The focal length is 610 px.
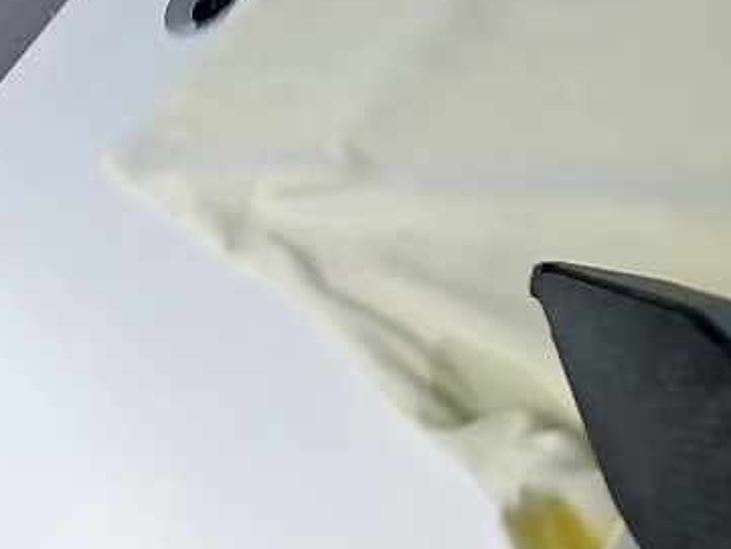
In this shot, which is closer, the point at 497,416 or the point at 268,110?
the point at 497,416

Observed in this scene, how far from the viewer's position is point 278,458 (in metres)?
0.210

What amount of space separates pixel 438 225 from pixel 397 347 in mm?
47

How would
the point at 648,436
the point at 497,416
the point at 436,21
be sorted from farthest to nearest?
the point at 436,21 → the point at 497,416 → the point at 648,436

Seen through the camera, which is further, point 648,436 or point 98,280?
point 98,280

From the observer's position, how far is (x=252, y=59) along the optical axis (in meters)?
0.326

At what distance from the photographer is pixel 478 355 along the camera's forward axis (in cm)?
19.5

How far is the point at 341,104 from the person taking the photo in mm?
277

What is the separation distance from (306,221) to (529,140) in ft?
0.294

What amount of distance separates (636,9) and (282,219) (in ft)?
0.492

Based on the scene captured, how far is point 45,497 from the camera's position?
250mm

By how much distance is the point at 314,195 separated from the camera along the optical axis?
25.8cm

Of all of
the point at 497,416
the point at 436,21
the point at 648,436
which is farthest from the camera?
the point at 436,21

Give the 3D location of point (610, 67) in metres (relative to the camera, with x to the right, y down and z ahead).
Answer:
(0.082, -0.071, 0.223)

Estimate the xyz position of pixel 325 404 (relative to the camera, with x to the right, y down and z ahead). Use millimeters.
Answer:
(-14, 45, 212)

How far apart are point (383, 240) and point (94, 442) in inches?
5.96

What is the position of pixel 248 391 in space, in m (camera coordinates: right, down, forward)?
(-0.045, 0.045, 0.228)

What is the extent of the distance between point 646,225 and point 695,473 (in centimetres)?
13.7

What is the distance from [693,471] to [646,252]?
13.1 centimetres

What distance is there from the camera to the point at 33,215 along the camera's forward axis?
0.353m

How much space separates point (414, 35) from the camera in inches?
10.87

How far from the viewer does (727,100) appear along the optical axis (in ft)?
0.657
